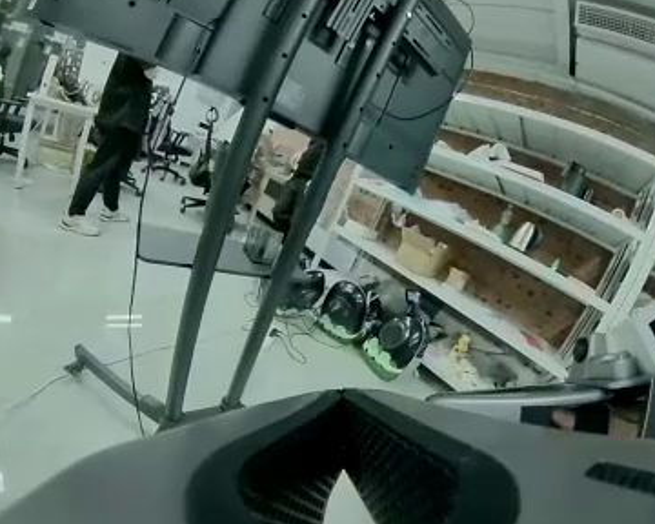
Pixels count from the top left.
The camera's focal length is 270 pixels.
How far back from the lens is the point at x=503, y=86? About 6.7 ft.
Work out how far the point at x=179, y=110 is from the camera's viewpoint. About 11.9 ft.
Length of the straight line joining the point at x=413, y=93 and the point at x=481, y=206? About 5.6 ft.
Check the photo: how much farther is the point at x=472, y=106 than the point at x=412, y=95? About 3.1 ft.
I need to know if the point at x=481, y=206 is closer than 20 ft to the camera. Yes.
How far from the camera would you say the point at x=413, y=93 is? About 2.6 ft.
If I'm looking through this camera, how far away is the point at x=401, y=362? About 5.2 ft.
